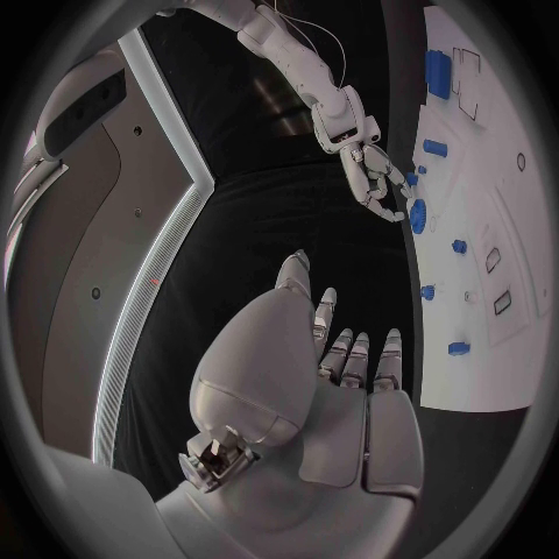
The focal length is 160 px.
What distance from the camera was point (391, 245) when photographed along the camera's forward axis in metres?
0.470

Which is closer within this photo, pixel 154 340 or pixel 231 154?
pixel 154 340

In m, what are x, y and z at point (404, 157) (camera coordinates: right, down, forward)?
(0.321, -0.258, 0.299)

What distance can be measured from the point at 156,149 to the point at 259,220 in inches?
44.86

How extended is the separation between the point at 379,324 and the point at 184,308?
941 mm

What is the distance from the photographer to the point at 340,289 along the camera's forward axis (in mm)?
491

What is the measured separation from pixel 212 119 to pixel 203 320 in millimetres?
1242

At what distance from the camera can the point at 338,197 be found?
26.85 inches

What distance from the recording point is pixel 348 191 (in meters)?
0.673

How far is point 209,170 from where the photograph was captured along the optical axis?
4.245 ft

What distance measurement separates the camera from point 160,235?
1039mm

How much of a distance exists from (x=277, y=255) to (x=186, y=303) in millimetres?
585

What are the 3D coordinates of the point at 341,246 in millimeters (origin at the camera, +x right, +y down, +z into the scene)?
(216, -98, 560)

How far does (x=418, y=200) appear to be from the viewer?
226 mm

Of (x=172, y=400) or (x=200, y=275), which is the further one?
(x=200, y=275)

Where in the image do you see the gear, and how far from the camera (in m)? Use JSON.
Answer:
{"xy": [417, 211], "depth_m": 0.224}

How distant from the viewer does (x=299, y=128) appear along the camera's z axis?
0.856 metres

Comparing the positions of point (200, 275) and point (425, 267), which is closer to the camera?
point (425, 267)
